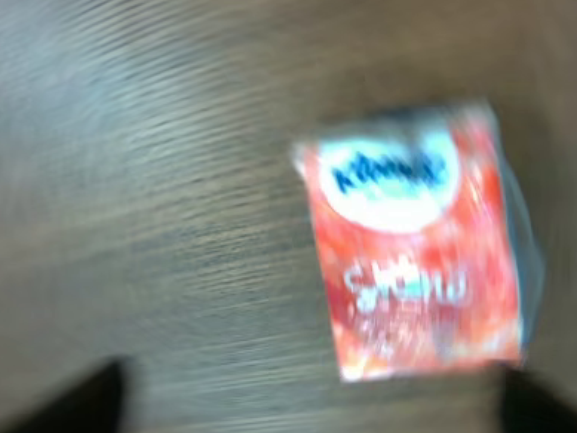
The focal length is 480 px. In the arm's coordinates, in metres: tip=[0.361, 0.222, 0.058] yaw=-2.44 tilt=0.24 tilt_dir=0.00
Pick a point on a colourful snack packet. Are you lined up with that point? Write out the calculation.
Colourful snack packet: at (402, 175)
Spot straight below the gripper: (338, 291)
Gap right in the picture ≈ 0.016 m
Gap up in the picture ≈ 0.034 m
Picture right, in the arm's axes = (cos(yaw), sin(yaw)) = (cos(-2.44), sin(-2.44)) = (-0.764, -0.645)
Picture up, in the arm's axes = (-sin(yaw), cos(yaw)) = (0.645, -0.764)
Move = gap right × picture right + gap up × picture up = 0.016 × (-0.764, -0.645) + 0.034 × (0.645, -0.764) = (0.010, -0.036) m
Target = tip + move = (0.361, 0.222) + (0.010, -0.036) = (0.371, 0.186) m
Distance to move = √(0.010² + (-0.036)²) = 0.037 m
Lined up (within 0.02 m)? 0.037 ≥ 0.02, so no
